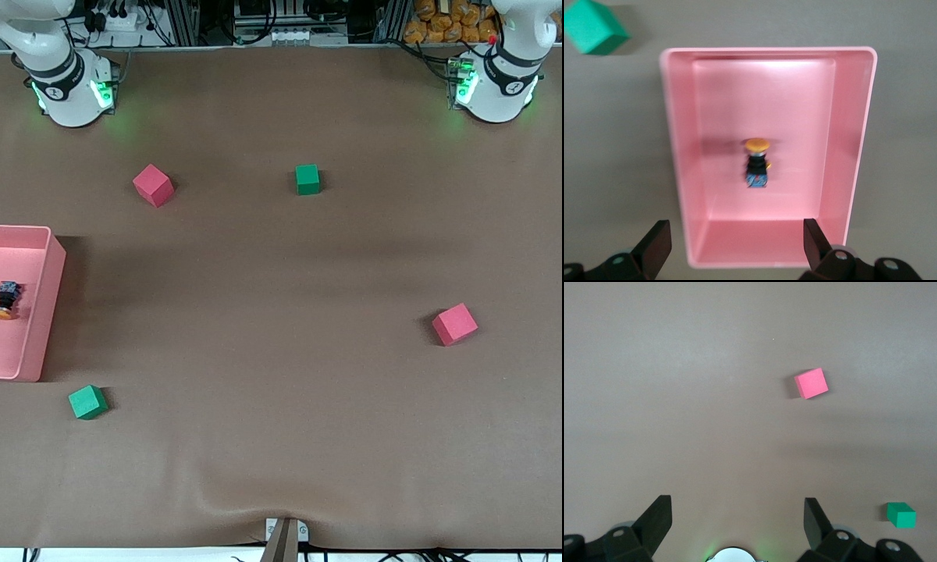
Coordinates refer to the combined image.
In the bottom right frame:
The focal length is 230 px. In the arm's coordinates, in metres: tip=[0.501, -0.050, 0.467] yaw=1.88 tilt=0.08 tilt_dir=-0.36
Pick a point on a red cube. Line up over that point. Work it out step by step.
Red cube: at (811, 383)
Going straight down, the gripper lands at: (757, 420)
Error right in the image ≈ 0.134 m
Error up in the image ≈ 0.099 m
Image right, in the arm's axes = (cos(yaw), sin(yaw)) = (cos(1.88), sin(1.88)) = (-0.304, 0.953)
Image up, in the arm's axes = (-sin(yaw), cos(yaw)) = (-0.953, -0.304)
Move = error right · image right + error up · image up = 0.134 · (-0.304, 0.953) + 0.099 · (-0.953, -0.304) = (-0.135, 0.098) m
New position = tip + move = (0.501, -0.050) + (-0.135, 0.098) = (0.366, 0.048) m
Length of the move = √((-0.135)² + 0.098²) = 0.167 m
Lined up before the move (within 0.02 m)? 0.167 ≥ 0.02, so no
